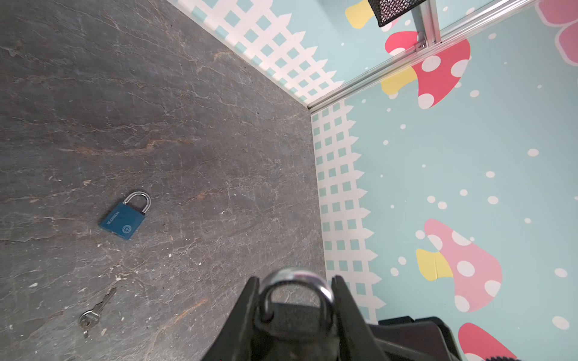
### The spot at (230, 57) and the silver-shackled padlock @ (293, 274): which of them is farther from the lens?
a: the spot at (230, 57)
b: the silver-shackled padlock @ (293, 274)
a

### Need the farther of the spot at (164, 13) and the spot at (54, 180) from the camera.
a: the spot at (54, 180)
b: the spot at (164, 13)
b

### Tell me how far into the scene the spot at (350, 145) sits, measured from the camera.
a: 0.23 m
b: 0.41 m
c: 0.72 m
c

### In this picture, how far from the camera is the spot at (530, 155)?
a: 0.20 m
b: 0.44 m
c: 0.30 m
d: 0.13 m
b

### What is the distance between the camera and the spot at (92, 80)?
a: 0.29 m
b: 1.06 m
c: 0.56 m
a

